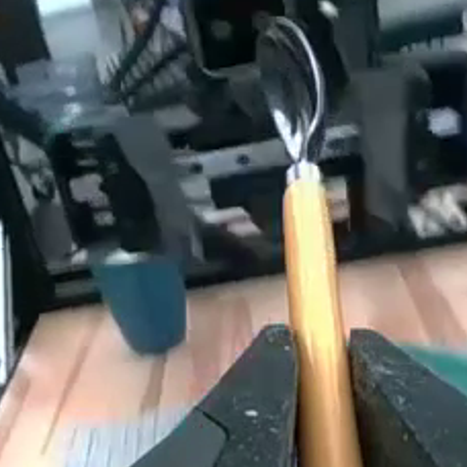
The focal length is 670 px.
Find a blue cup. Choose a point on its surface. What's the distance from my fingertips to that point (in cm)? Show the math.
Where the fingertips would meet: pixel (328, 357), depth ≈ 10.9 cm
Blue cup: pixel (140, 279), depth ≈ 56.1 cm
Ahead = object depth - fingertip depth = 56.1 - 10.9 = 45.2 cm
Right of the fingertips ≈ -11.4 cm
Down from the fingertips ≈ 1.1 cm
Total distance = √(ahead² + right² + down²) = √(45.2² + (-11.4)² + 1.1²) = 46.6 cm
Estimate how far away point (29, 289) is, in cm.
70.6
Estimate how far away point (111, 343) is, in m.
0.645
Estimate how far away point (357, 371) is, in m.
0.094
